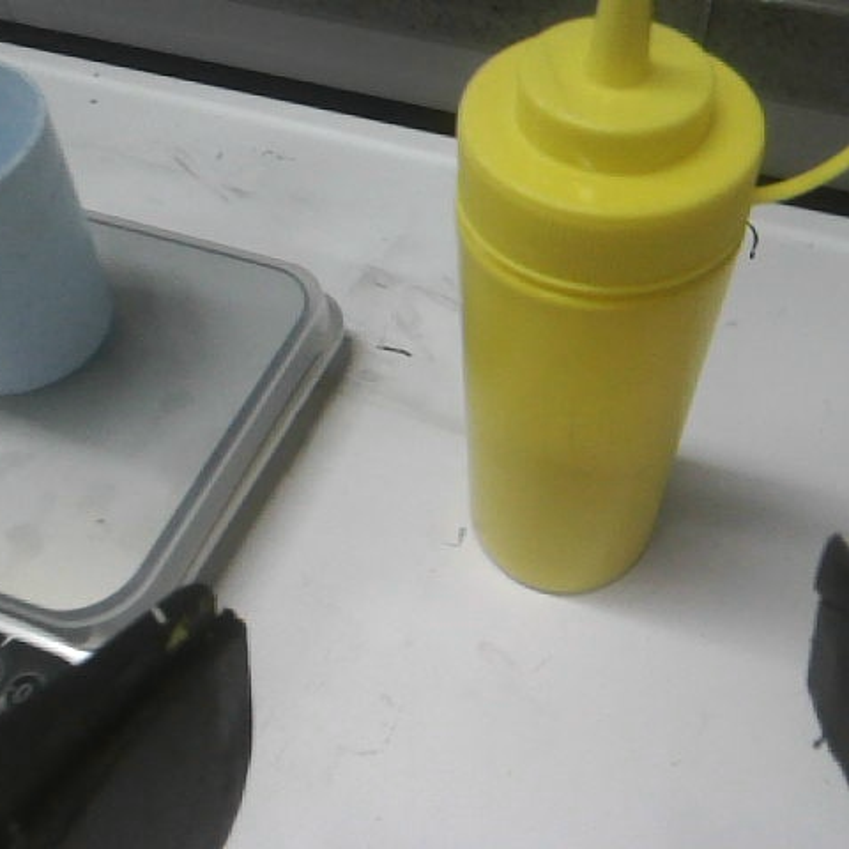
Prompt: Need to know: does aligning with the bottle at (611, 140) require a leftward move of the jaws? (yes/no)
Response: no

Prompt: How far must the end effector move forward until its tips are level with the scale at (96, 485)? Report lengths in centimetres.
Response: about 14.1 cm

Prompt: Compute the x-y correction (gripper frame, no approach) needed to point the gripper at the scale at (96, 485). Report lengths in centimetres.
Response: left 12.8 cm; down 4.6 cm

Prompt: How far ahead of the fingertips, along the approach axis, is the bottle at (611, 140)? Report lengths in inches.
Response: about 2.5 in

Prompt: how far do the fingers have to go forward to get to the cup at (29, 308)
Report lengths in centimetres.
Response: about 15.1 cm

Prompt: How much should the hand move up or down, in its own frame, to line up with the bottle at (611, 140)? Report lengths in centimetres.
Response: up 6.0 cm

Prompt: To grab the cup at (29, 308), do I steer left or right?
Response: left

